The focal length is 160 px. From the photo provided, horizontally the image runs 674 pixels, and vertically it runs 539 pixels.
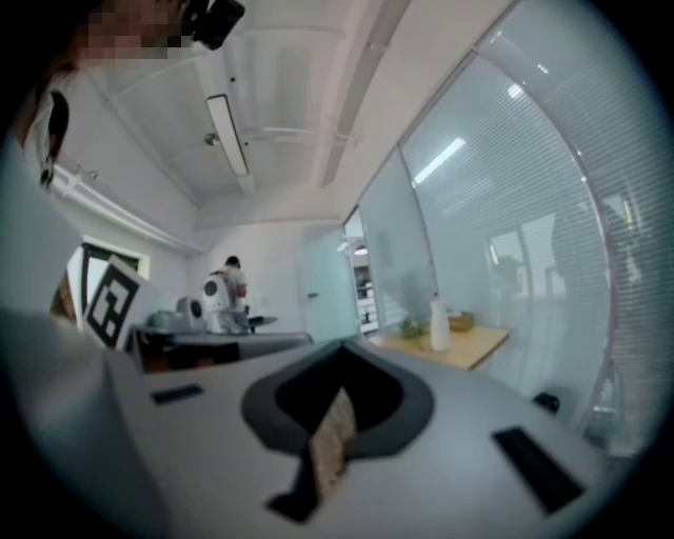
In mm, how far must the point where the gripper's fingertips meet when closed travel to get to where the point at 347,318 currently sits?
2951

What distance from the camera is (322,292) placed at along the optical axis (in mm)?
2880

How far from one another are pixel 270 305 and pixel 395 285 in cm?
214.6

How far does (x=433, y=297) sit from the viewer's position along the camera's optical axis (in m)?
1.145

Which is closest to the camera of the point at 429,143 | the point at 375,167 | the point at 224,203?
the point at 429,143

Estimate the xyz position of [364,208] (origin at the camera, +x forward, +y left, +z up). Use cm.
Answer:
(212.5, -35.8, 80.7)

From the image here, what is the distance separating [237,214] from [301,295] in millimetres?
2110

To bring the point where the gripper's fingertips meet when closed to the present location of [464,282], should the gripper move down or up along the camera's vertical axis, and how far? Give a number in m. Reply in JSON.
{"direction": "down", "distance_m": 0.051}

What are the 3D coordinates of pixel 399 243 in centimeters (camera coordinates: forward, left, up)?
(150.7, -59.9, 22.8)

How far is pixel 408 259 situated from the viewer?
1409mm

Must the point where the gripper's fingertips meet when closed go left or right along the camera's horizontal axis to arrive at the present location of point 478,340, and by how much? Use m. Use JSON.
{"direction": "right", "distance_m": 0.708}

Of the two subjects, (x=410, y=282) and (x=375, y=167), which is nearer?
(x=410, y=282)

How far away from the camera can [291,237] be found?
9.568 feet

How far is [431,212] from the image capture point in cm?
107.7

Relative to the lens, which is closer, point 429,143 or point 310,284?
point 429,143

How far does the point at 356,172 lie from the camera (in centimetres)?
217.4

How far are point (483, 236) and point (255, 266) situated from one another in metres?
3.083

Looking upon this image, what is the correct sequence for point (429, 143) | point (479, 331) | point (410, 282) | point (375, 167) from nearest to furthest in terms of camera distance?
point (479, 331) → point (429, 143) → point (410, 282) → point (375, 167)

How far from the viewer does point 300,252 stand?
2.907m

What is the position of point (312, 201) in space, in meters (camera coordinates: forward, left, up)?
(3.206, 0.575, 1.387)

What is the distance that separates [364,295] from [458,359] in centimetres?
319.0

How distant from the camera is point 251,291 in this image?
260.6cm

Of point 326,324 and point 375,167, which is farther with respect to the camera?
point 326,324

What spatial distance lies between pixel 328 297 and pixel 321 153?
2538 millimetres

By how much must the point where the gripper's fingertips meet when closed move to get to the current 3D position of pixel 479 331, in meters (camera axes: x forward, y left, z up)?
(0.597, -0.821, -0.322)

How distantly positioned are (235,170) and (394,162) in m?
1.956

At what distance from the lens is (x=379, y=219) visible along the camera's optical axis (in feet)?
5.905
